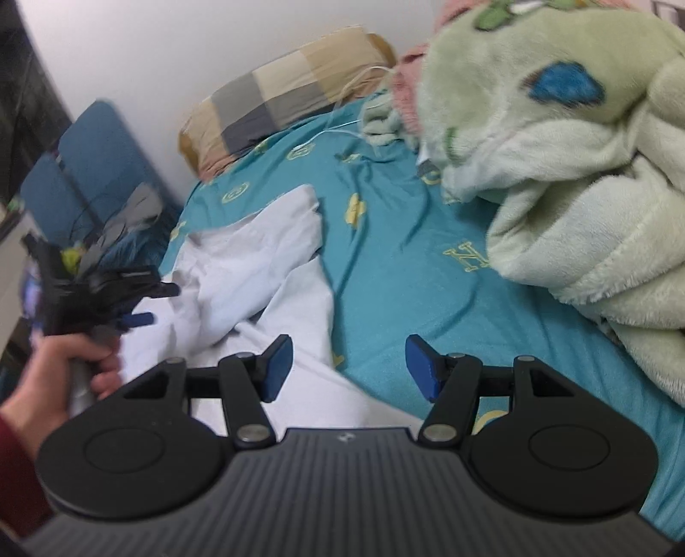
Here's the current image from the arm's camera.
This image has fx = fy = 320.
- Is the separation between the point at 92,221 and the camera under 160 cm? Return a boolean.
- True
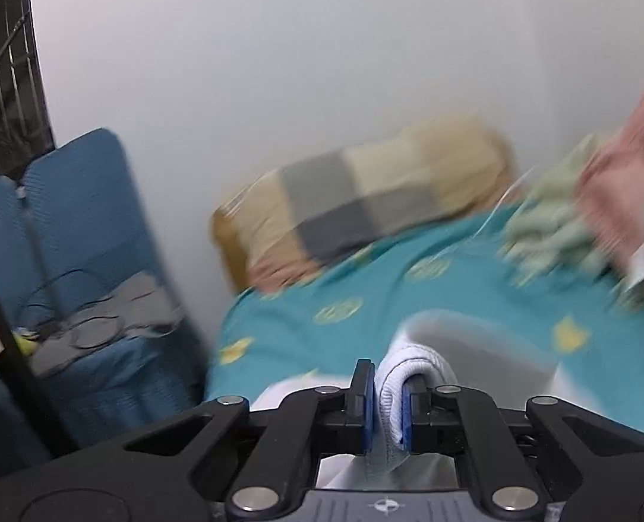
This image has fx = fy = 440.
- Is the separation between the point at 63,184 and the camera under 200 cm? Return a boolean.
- True
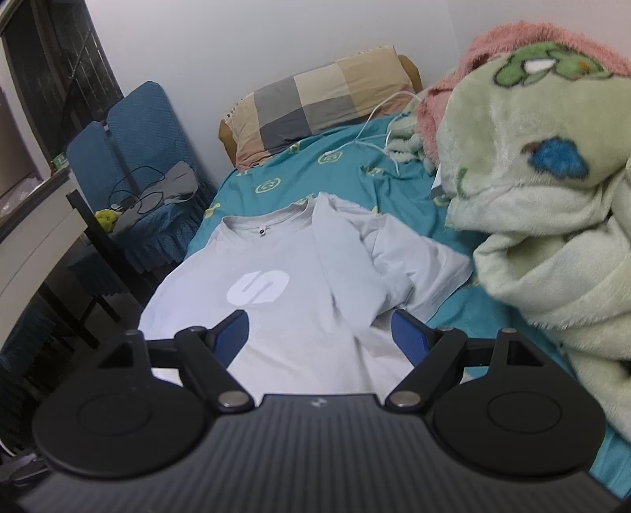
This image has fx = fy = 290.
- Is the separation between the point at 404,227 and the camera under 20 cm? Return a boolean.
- False
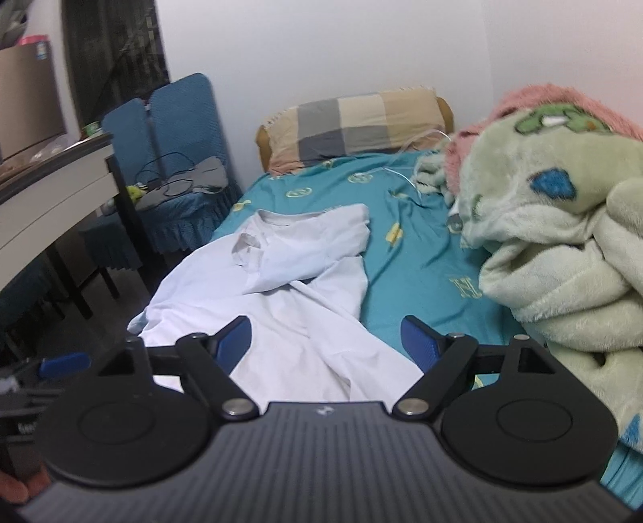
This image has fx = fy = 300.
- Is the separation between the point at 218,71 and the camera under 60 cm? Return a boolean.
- False
